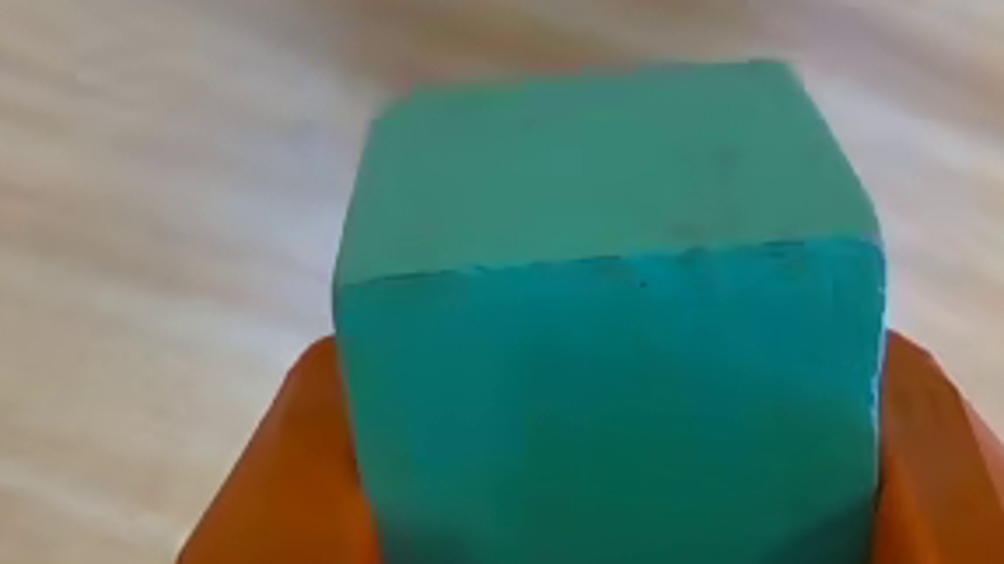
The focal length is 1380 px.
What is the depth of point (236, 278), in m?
0.192
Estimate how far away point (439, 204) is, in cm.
10.5
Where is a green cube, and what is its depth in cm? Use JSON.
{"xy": [613, 369], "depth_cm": 10.0}
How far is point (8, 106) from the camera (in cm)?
18.1
